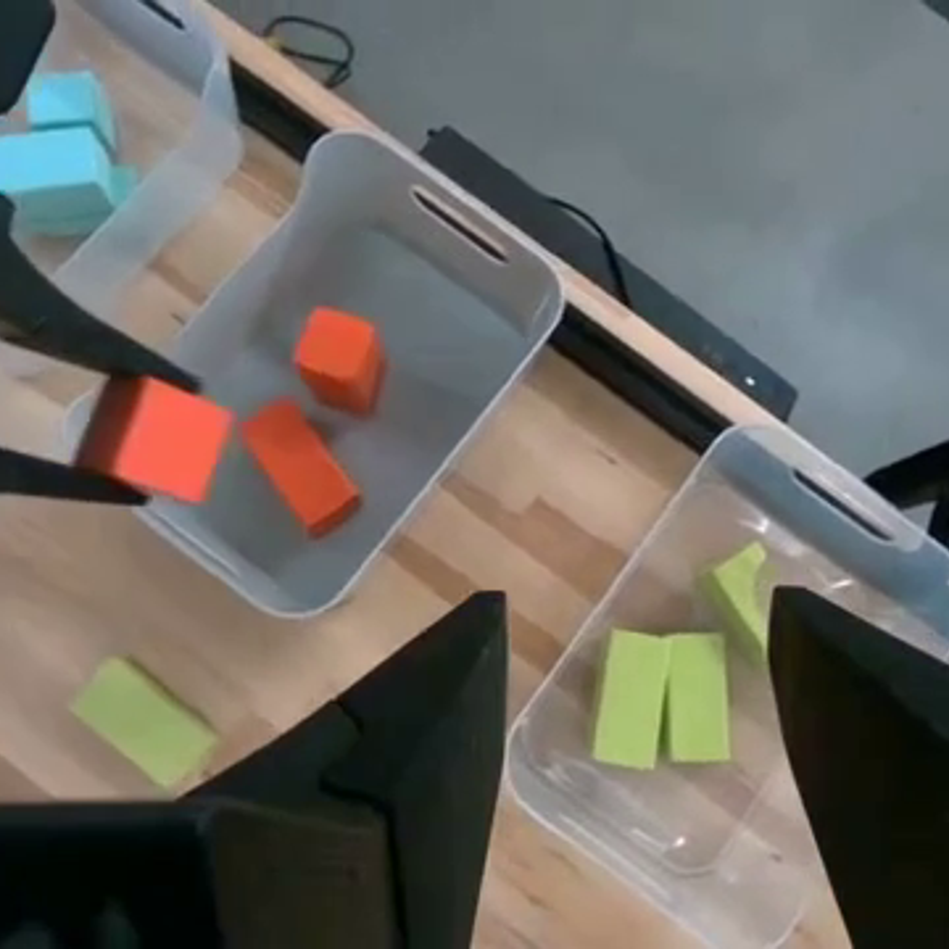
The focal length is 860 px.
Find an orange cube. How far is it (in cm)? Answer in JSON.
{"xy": [338, 354], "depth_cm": 39.1}
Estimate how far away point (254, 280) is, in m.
0.42
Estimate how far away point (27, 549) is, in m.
0.41
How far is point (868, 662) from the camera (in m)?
0.08
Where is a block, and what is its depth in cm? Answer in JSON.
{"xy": [127, 710], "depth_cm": 40.3}
